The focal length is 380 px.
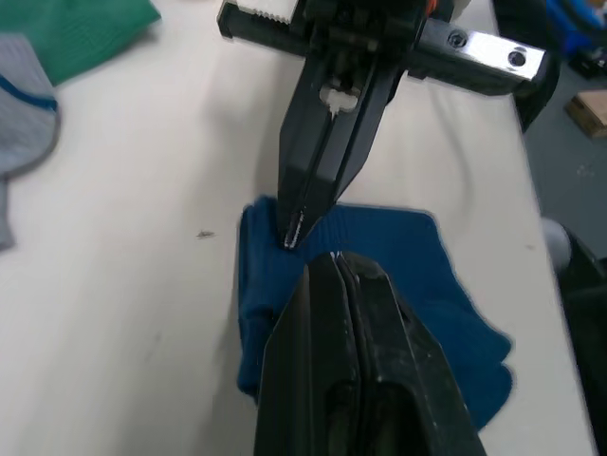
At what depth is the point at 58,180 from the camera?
0.161 m

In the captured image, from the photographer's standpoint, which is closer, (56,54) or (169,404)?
(169,404)

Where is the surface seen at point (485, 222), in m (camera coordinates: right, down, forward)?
(0.091, -0.001, 0.186)

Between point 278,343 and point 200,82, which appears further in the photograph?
point 200,82

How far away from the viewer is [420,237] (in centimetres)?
15.7

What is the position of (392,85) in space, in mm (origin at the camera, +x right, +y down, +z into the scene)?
(32, -50, 133)

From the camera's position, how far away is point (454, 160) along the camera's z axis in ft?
0.680

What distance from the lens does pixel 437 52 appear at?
4.90 inches

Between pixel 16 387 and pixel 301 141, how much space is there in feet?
0.397

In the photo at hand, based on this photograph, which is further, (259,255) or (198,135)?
(198,135)

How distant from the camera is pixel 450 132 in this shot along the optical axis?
8.63 inches

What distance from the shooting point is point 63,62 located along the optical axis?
193mm

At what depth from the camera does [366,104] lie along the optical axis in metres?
0.127

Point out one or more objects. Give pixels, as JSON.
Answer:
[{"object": "blue cloth", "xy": [380, 256]}]

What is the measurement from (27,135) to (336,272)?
0.516 feet

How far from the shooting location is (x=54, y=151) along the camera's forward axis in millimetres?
169

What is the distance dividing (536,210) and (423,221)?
0.080 meters

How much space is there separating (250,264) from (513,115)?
204mm
